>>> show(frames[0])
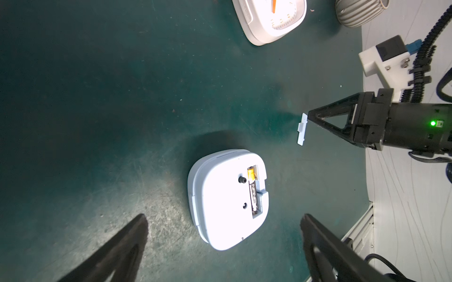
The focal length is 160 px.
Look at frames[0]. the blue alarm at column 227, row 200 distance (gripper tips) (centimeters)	6.5
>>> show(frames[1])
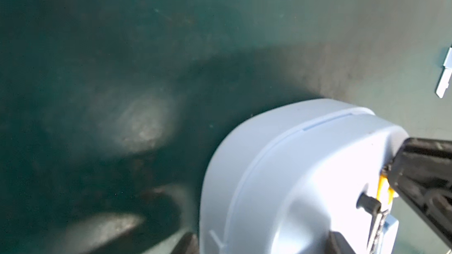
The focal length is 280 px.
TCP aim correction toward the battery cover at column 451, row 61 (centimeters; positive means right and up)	+15.6, +0.8
